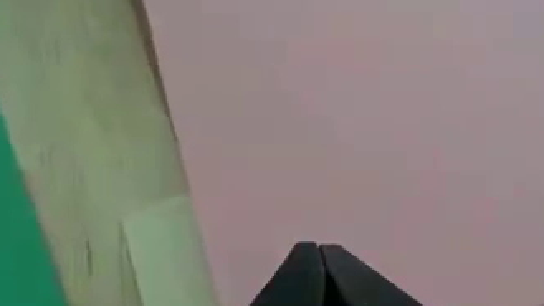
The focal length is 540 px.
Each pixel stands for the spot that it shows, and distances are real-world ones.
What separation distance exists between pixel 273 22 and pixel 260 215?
0.073 metres

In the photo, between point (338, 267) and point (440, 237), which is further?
point (440, 237)

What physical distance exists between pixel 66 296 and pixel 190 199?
0.157 ft

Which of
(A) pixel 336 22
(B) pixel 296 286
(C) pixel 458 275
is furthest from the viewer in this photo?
(A) pixel 336 22

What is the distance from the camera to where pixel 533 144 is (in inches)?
6.97

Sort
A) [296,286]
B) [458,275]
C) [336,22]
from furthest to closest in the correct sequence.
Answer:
[336,22]
[458,275]
[296,286]

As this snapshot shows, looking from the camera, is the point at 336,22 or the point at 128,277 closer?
the point at 128,277

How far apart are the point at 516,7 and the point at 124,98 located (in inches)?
5.72

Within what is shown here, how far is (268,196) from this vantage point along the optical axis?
17.1 centimetres

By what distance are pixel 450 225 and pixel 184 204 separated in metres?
0.084

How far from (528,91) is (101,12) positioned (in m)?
0.155

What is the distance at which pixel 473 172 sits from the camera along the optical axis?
6.83 inches

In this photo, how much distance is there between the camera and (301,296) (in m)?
0.078

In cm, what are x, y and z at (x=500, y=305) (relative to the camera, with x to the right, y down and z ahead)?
(6.8, 4.5, 15.7)

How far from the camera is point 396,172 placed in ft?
0.570

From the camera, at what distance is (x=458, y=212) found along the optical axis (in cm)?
16.8

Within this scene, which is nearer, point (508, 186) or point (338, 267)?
point (338, 267)

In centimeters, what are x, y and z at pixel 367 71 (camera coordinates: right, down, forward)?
(3.3, -2.8, 18.8)

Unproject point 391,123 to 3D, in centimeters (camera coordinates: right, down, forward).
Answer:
(4.0, -1.0, 18.1)

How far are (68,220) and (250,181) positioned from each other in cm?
6.0

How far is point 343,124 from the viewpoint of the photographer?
18.0 centimetres

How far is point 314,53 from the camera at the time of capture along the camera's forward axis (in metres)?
0.191

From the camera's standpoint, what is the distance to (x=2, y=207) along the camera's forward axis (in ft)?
0.566
